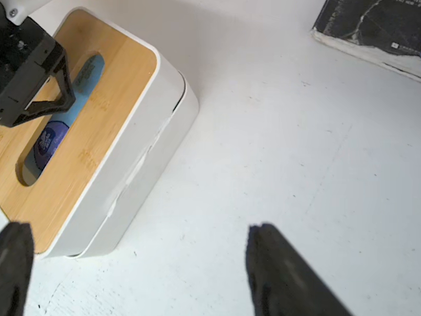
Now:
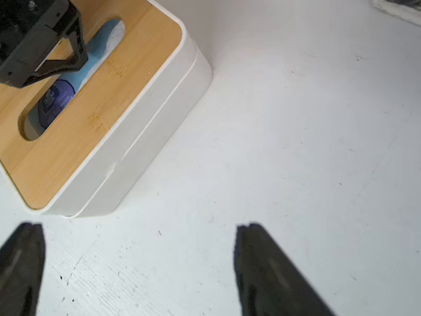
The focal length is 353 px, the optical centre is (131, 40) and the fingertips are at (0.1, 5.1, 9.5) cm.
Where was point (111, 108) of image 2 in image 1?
[99, 143]
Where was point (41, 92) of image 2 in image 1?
[36, 135]
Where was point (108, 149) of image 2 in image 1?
[99, 184]
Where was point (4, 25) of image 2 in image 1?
out of view
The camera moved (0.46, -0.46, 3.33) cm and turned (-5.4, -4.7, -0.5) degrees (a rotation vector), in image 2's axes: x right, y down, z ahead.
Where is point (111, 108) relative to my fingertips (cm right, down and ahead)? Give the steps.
Same point in image 1: (99, 143)
Lens distortion: small, but non-square pixels can throw off triangulation
Depth by eye ~ 26.5 cm
Right of the camera ~ -1.5 cm
Down from the camera ~ 4.7 cm
Offset = (right, down, depth) - fingertips = (-1.5, 4.7, 26.5) - (0.1, 5.1, 9.5) = (-1.6, -0.4, 17.0) cm
Between the fingers? no
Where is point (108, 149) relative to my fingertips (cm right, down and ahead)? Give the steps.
Same point in image 1: (99, 184)
Lens distortion: small, but non-square pixels can throw off triangulation
Depth by eye ~ 26.8 cm
Right of the camera ~ -1.8 cm
Down from the camera ~ 7.6 cm
Offset = (right, down, depth) - fingertips = (-1.8, 7.6, 26.8) - (0.1, 5.1, 9.5) = (-1.9, 2.5, 17.3) cm
Between the fingers? no
